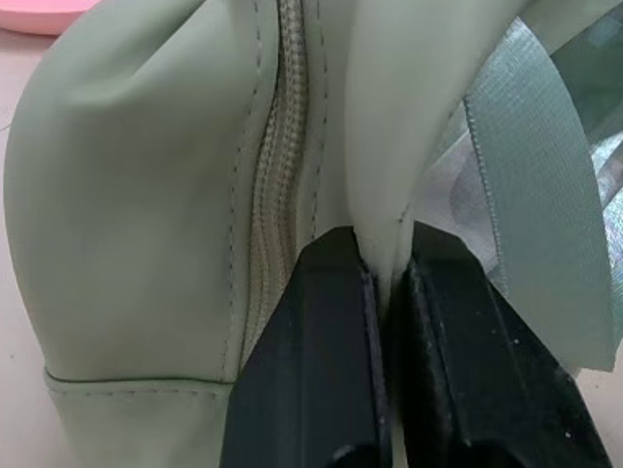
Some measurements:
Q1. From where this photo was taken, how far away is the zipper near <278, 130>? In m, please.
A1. About 0.104 metres

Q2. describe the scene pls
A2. A black two-jaw gripper is pinching a fold of a soft, pale green item with stitched seams and a zipper. A grey-green fabric strip and some shiny, translucent material are on the right. The surface underneath is pale pinkish, and part of a pink object shows at the top left.

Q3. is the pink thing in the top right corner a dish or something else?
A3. It's in the top left corner, and only its edge shows, so I can't tell.

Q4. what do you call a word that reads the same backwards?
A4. A palindrome

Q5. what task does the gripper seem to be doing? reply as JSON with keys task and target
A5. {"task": "grasping or handling a soft item by a fold", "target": "pale green bag-like item"}

